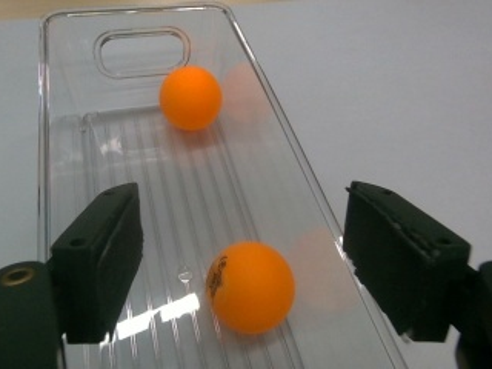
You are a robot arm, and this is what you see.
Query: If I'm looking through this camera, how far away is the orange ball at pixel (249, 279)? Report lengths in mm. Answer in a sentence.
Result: From the lens, the orange ball at pixel (249, 279) is about 140mm away.
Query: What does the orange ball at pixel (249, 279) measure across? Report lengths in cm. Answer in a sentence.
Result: To grasp the orange ball at pixel (249, 279), the gripper must open about 3.9cm.
